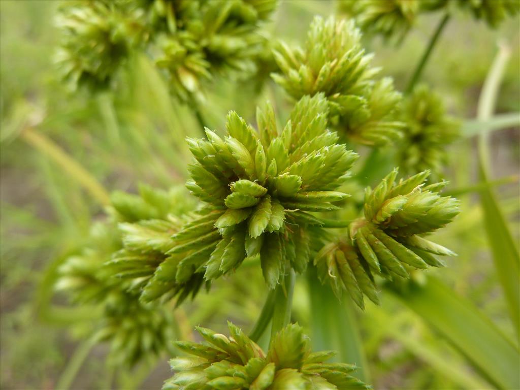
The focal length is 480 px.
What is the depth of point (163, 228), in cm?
6.9
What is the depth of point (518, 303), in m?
0.080
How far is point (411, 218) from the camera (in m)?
0.057
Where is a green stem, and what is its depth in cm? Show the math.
Location: (427, 53)
Edge pixels: (407, 92), (447, 13)
Size in the image = √((447 − 407)² + (92 − 13)²) = 89 px
True size ≈ 1.6 cm
Depth = focal length × true size / size in the image = 480 × 1.6 / 89 = 8.6 cm
